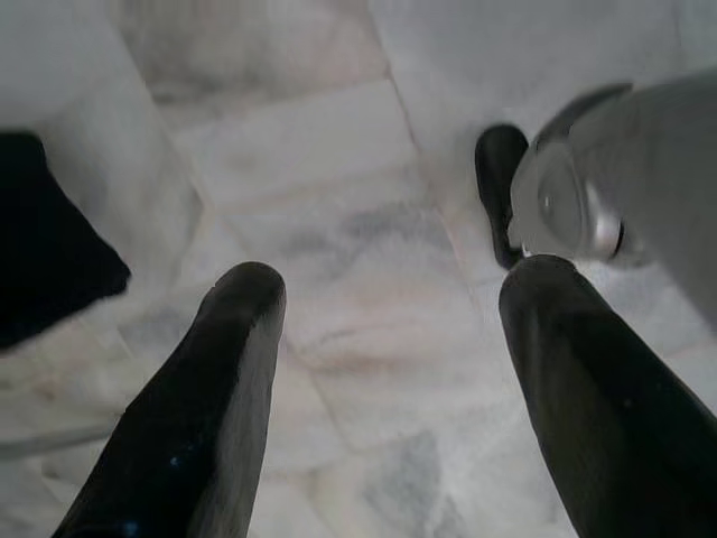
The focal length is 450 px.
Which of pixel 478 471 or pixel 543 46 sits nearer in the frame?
pixel 543 46

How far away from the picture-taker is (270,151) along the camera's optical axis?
59.0 cm

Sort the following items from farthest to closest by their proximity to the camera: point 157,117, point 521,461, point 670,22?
point 521,461 > point 157,117 > point 670,22

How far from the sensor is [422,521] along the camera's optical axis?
0.750 meters

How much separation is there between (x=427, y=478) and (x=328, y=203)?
0.465 metres

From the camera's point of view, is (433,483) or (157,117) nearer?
(157,117)

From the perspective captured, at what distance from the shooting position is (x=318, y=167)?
58.9 cm

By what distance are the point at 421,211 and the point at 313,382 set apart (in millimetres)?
307

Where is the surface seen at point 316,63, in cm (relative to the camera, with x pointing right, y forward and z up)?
(-5.9, 55.1, 26.0)

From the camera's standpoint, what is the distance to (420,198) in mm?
593

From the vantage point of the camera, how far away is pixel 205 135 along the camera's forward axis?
0.591 m

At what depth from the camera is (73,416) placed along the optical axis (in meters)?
0.801

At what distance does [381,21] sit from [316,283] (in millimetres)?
343

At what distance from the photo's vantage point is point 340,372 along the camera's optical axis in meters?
0.677

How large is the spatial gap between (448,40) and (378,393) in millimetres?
486

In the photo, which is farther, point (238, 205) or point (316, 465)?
point (316, 465)

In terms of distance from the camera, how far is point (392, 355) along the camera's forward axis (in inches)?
25.87

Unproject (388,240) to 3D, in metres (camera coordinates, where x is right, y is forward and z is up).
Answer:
(0.033, 0.611, 0.046)

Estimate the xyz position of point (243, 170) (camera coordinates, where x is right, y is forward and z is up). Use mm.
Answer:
(-162, 601, 139)

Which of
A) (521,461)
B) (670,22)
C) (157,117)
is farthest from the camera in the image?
(521,461)

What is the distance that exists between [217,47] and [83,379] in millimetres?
591

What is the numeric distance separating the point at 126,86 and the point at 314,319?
403 millimetres

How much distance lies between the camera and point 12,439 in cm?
83.5
